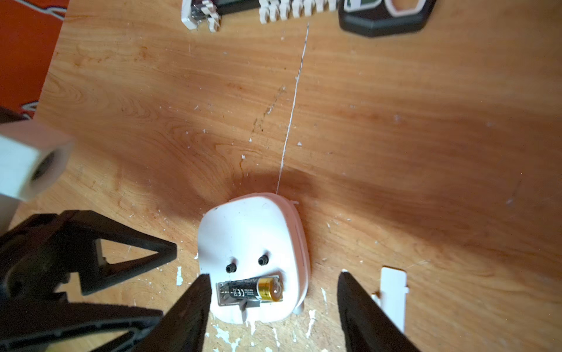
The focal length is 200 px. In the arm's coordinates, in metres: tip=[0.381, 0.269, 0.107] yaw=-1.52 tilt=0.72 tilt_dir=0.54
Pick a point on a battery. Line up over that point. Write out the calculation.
Battery: at (262, 289)
Where the gripper would land: (314, 248)
Offset right in the picture ≈ -0.028 m
Offset up in the picture ≈ -0.020 m
Picture right, in the arm's axes = (cos(yaw), sin(yaw)) = (cos(-1.52), sin(-1.52)) = (0.051, -0.999)
Picture up, in the arm's axes = (-sin(yaw), cos(yaw)) = (0.999, 0.051)
Move = offset right · picture right + offset up · picture up = -0.028 · (0.051, -0.999) + (-0.020) · (0.999, 0.051) = (-0.021, 0.027) m
Target = tip + move = (0.381, 0.269) + (-0.021, 0.027) = (0.360, 0.296) m
Distance to move = √((-0.021)² + 0.027²) = 0.034 m
Lined up to begin with (within 0.02 m)? 0.034 ≥ 0.02, so no
